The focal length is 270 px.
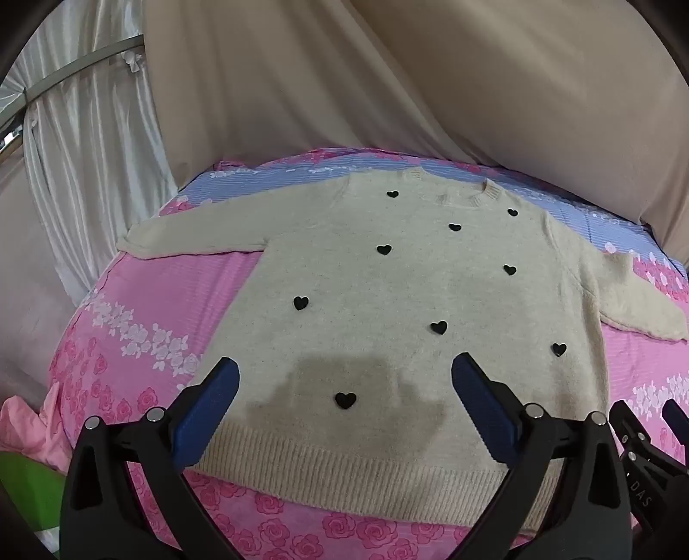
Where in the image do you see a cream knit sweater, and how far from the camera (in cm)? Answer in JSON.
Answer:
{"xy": [388, 284], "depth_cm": 30.5}

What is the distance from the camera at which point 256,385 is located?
9.47 inches

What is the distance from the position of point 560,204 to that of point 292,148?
632mm

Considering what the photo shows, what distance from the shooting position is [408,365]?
24.4cm

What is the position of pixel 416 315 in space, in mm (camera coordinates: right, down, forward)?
(79, 32, 277)

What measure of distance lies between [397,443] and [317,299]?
0.174m

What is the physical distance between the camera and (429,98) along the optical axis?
396mm

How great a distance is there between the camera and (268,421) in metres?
0.218

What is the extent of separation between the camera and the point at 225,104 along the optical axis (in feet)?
1.542

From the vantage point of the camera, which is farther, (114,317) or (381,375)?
(114,317)

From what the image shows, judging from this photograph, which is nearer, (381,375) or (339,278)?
(381,375)

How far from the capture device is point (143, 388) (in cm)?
24.4

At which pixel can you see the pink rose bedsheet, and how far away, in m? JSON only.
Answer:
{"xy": [142, 302], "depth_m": 0.333}

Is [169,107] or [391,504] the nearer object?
[391,504]

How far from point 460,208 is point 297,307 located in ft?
0.982

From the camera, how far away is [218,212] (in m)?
0.449

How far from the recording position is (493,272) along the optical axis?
1.009 ft

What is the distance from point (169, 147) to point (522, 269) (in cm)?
72.8

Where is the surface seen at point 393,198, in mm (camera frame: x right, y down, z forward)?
(82, -140, 409)
